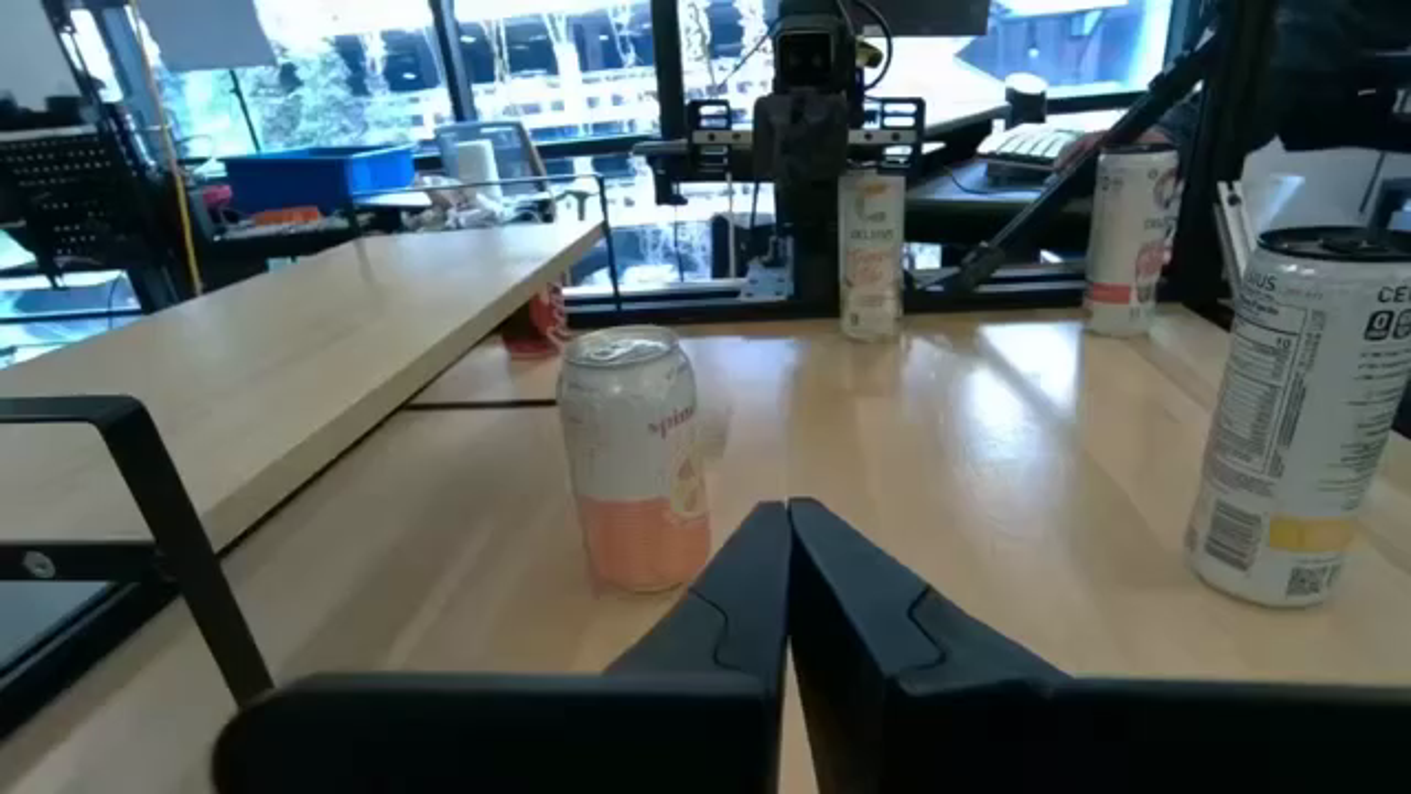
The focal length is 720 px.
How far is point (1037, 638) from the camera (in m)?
0.308
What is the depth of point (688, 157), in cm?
57.6
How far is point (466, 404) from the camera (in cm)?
59.8
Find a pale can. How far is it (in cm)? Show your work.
Location: (1138, 184)
Edges: (1119, 336), (1143, 143)
Span in pixels = sqrt((1143 - 1119)^2 + (336 - 143)^2) = 194 px
True span: about 15.8 cm
Distance = focal length * true span / span in pixels = 720 * 15.8 / 194 = 58.6 cm
